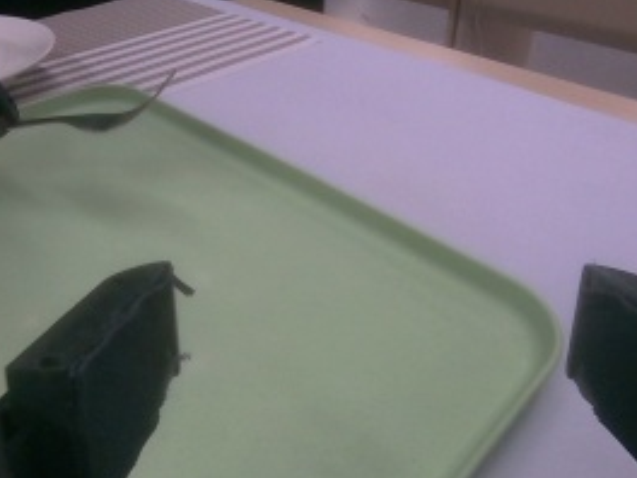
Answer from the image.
the spot at (66, 117) camera range: 15.2 in
camera depth of the spot at (201, 158): 13.5 in
distance from camera to the spot at (259, 341): 9.0 in
the spot at (546, 47) camera distance: 41.7 in
